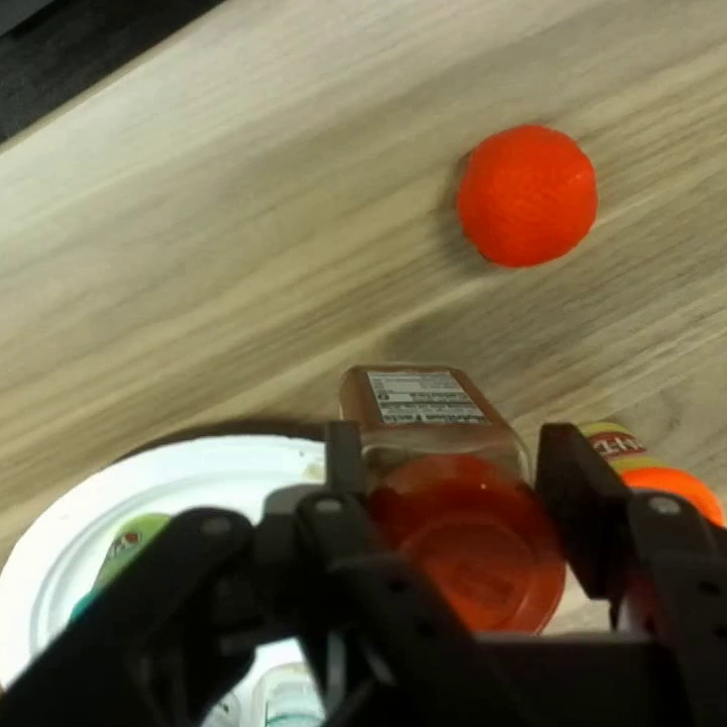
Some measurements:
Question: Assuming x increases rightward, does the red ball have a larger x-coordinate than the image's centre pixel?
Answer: yes

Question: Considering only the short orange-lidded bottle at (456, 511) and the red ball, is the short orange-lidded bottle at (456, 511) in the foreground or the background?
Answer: the foreground

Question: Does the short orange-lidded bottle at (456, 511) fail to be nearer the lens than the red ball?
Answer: no

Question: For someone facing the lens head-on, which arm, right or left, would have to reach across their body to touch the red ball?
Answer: right

